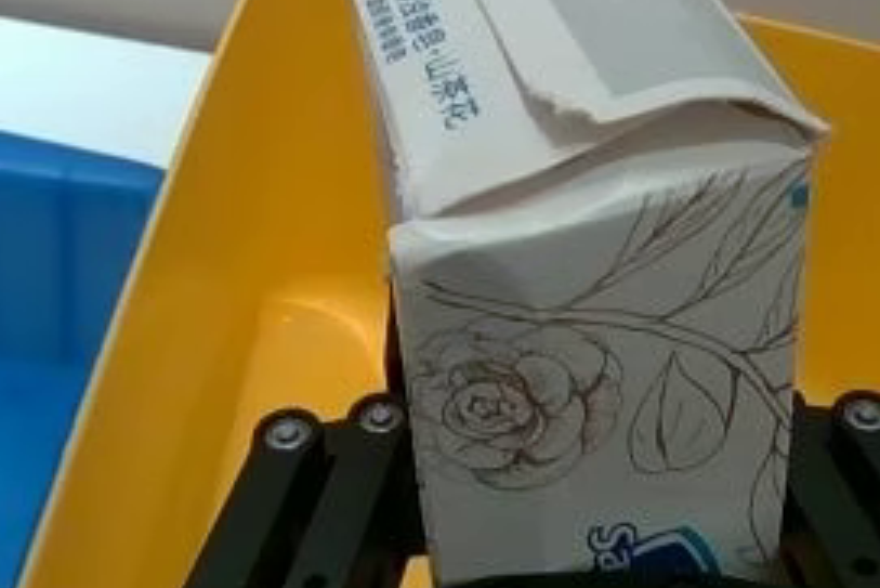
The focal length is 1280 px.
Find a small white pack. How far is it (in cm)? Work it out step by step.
Position in the image: (602, 151)
Opposite edges: (389, 268), (807, 204)
Span in the image = sqrt((807 - 389)^2 + (268 - 204)^2) = 423 px
Actual span: about 3.7 cm
Distance = focal length * actual span / span in the image = 1280 * 3.7 / 423 = 11.2 cm
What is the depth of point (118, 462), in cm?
20.7
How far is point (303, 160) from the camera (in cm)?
32.9
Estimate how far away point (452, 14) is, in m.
0.13
